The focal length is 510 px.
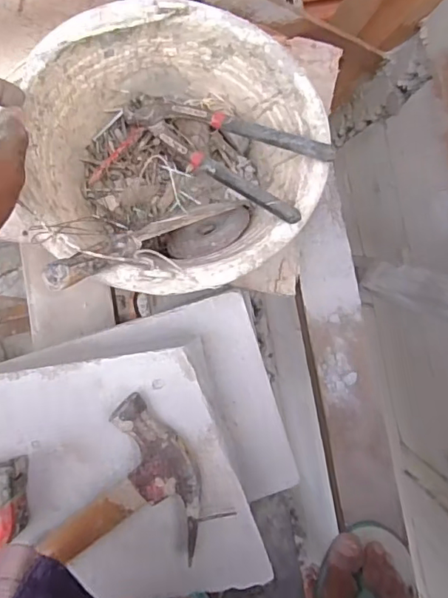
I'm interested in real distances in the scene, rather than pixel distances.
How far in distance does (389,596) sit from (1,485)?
17.24 inches

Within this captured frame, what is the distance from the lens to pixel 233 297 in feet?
1.690

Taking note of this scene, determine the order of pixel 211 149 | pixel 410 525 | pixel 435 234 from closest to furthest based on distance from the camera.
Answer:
pixel 211 149 < pixel 435 234 < pixel 410 525

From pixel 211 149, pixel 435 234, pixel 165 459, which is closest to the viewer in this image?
pixel 165 459

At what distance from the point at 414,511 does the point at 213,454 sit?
773 mm

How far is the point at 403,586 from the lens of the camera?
2.004 feet

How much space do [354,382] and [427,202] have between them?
280mm

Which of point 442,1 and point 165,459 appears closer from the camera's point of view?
point 165,459

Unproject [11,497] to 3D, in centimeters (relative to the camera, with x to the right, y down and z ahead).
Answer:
(-16.2, 15.0, 40.5)

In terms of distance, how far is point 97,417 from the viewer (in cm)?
43.9

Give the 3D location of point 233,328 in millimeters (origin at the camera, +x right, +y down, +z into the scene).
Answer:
(9, 28, 517)

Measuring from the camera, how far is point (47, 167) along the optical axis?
1.434ft

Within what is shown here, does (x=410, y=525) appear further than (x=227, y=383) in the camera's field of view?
Yes

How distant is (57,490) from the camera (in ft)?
1.442

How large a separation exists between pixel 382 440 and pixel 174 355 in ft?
1.035

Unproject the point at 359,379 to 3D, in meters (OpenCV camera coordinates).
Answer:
(0.157, 0.091, 0.616)

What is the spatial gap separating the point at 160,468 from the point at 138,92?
0.347 meters

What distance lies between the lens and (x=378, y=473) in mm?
626

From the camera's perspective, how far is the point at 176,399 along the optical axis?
43.9cm

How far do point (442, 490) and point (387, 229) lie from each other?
0.445 metres

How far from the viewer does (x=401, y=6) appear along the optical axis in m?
0.593

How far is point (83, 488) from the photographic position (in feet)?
1.446

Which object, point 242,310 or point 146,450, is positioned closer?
point 146,450
